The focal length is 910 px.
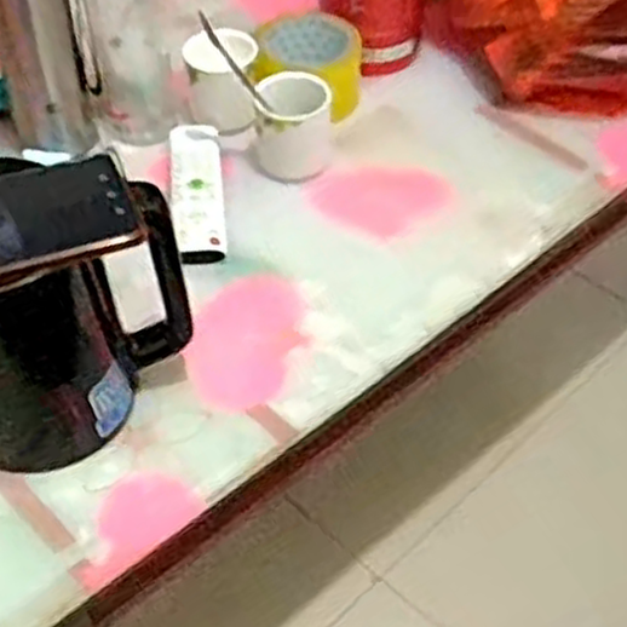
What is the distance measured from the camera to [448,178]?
872mm

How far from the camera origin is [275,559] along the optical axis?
3.569 ft

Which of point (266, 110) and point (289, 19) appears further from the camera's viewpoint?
point (289, 19)

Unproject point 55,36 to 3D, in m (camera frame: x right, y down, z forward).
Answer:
(-0.212, -0.222, 0.781)

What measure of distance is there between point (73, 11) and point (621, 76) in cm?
48.6

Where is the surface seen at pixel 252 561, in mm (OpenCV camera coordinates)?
(-75, 303, 1081)

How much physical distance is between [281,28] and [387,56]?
0.353 ft

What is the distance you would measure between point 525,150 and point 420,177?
0.102 m

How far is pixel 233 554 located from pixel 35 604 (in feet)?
1.788

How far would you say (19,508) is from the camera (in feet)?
1.945

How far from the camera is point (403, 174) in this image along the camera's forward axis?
2.821 feet

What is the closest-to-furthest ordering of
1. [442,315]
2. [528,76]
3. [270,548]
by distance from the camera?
1. [442,315]
2. [528,76]
3. [270,548]

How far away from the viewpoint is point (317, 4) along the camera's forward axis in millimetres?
946

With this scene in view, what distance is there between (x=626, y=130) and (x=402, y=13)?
236mm

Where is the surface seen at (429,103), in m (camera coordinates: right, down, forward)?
(0.110, -0.197, 0.915)

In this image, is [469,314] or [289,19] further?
[289,19]

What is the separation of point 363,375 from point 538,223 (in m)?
0.230

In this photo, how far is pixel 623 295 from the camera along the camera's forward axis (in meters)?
1.386

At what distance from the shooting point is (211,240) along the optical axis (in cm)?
75.2

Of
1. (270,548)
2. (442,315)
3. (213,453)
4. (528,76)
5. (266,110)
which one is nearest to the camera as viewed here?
(213,453)

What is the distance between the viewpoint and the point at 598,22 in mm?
831

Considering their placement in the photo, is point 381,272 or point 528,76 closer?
point 381,272

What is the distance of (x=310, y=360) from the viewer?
69.1cm
